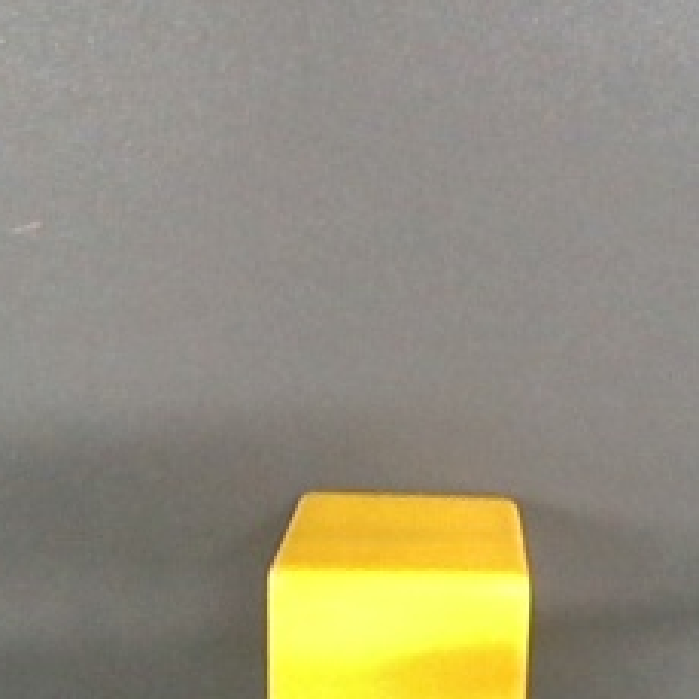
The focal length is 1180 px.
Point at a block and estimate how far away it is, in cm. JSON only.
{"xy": [396, 648], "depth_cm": 22.3}
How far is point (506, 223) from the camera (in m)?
0.261
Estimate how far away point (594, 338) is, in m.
0.264
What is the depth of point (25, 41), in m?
0.258
